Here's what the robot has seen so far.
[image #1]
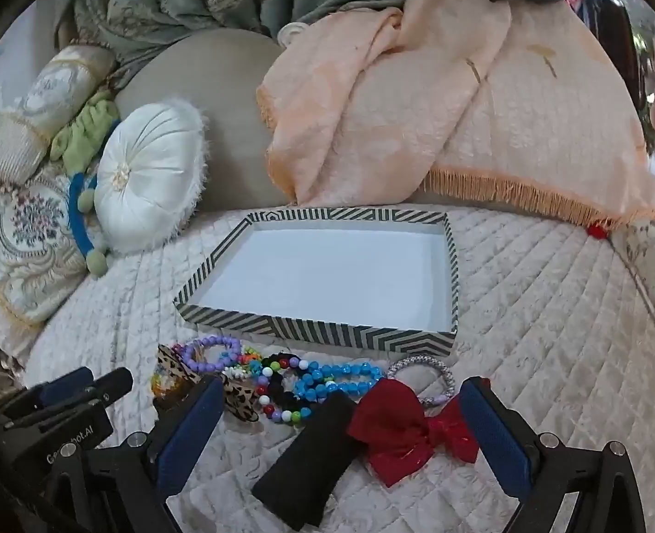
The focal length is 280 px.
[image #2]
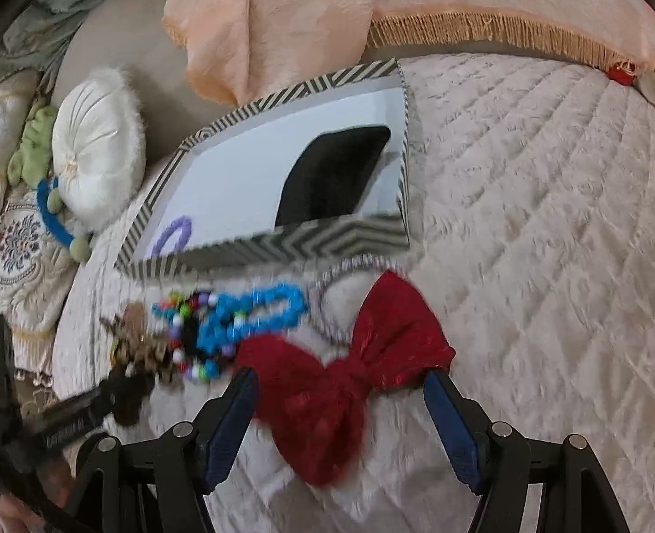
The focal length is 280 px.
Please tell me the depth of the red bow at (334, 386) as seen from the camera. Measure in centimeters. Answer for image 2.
11.8 centimetres.
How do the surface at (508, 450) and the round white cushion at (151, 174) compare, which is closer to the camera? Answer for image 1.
The surface at (508, 450).
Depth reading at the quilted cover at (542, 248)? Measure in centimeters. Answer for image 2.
12.6 centimetres.
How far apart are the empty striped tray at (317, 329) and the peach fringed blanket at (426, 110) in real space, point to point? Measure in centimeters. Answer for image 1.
39.0 centimetres.
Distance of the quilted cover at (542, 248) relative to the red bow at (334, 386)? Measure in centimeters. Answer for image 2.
13.5 centimetres.
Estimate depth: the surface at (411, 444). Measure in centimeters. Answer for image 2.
10.7 centimetres.
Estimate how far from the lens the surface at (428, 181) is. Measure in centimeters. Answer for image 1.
46.4 centimetres.
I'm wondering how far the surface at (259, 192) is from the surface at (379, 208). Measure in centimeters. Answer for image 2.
12.6 centimetres.
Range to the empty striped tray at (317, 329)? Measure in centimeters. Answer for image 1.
26.4 centimetres.
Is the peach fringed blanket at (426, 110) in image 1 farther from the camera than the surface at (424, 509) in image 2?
Yes.
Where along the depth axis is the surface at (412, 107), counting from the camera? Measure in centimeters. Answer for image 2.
23.8 centimetres.
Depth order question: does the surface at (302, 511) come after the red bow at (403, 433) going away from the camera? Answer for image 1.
No.
